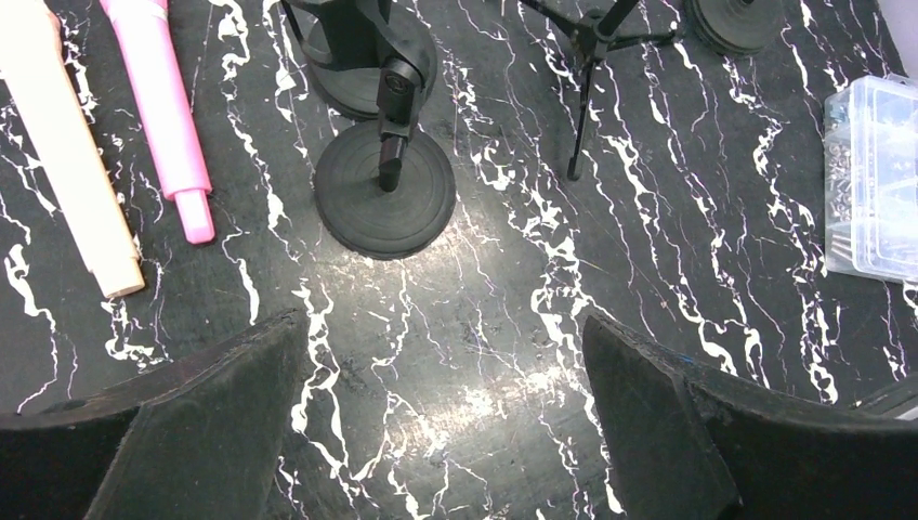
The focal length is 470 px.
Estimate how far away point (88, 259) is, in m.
0.32
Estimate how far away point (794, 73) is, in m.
0.51
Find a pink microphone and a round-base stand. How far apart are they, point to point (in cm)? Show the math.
Pink microphone: pixel (162, 98), depth ≈ 33.4 cm
Round-base stand: pixel (384, 189), depth ≈ 36.5 cm
Difference across the image ≈ 16.8 cm
Depth difference = 36.5 - 33.4 = 3.1 cm
Total distance = √(difference across the image² + depth difference²) = √(16.8² + 3.1²) = 17.1 cm
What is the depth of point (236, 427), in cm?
10.1
